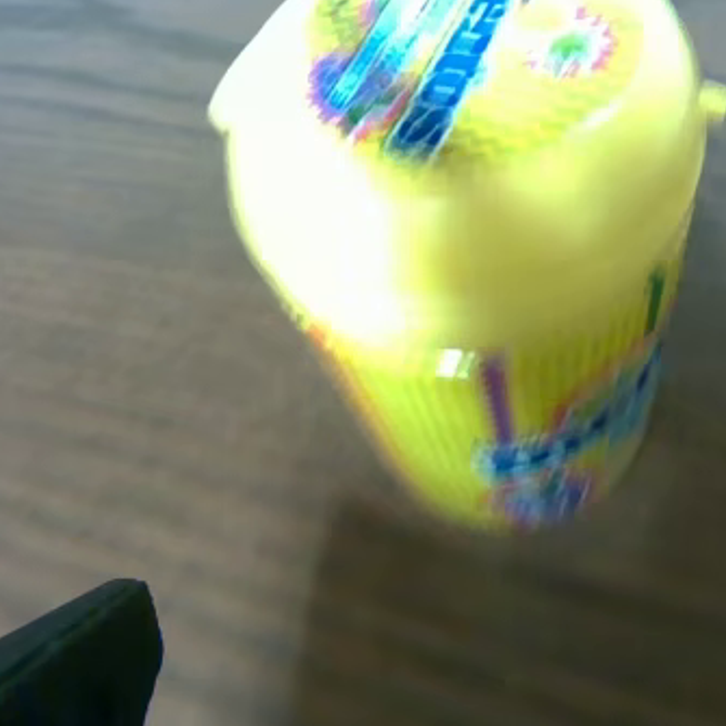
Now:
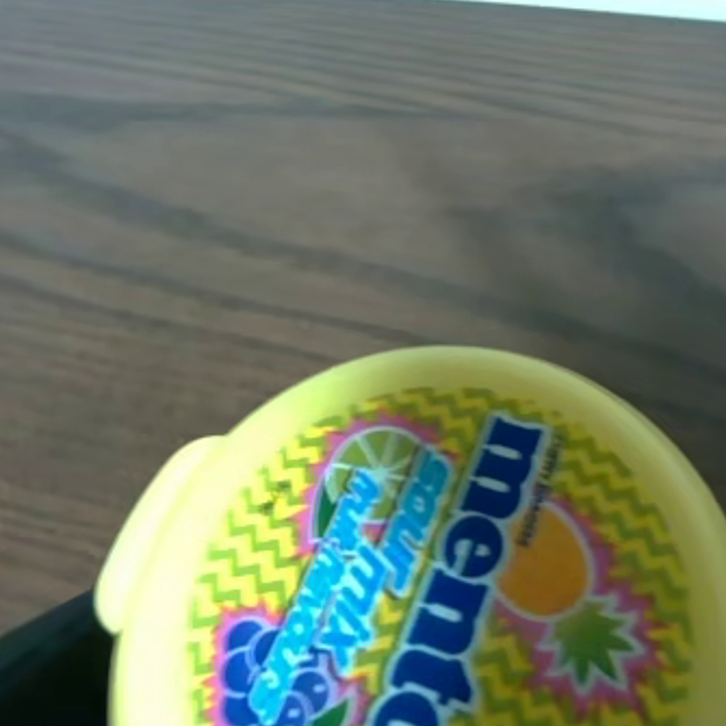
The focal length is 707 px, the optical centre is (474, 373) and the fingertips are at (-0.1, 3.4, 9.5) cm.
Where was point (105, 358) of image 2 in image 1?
[177, 164]
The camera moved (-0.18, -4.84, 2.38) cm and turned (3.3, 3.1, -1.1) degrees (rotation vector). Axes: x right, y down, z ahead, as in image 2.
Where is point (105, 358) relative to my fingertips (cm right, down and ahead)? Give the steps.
In image 1: (177, 164)
Lens distortion: small
Without the rotation = (177, 164) rotated by (-3.3, -3.1, 1.1) degrees = (140, 197)
Parallax in y = 197 − 358 = -161 px
Pixels from centre = 197 − 373 = -176 px
Depth = (focal length × move down − pixels from centre × move ahead) / parallax = (707 × (-4.84) − (-176) × 2.38) / (-161) = (-3421.88 − (-418.88)) / (-161) = -3003 / (-161) = 18.7 cm
Right of the camera = (x − centre x) × depth / focal length = (105 − 474) × 18.7 / 707 = -9.8 cm
Down from the camera = (y − centre y) × depth / focal length = (358 − 373) × 18.7 / 707 = -0.4 cm
From the fingertips = (right, down, depth) − fingertips = (-9.8, -0.4, 18.7) − (-0.1, 3.4, 9.5) = (-9.7, -3.8, 9.2) cm
Between the fingers? no
